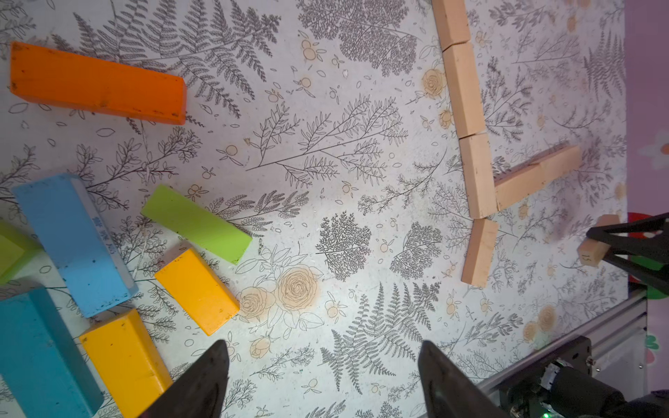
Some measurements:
For the fingertips to be even with the tan block at pixel column 458, row 55, the arm must advance 0.234 m.
For the fingertips to be even with the blue block at pixel column 54, row 201, the arm must advance 0.073 m.
From the hand's current position, the tan block at pixel column 458, row 55 is to the right.
With respect to the gripper tips, the lateral displacement of the blue block at pixel column 54, row 201 is 0.170 m left.
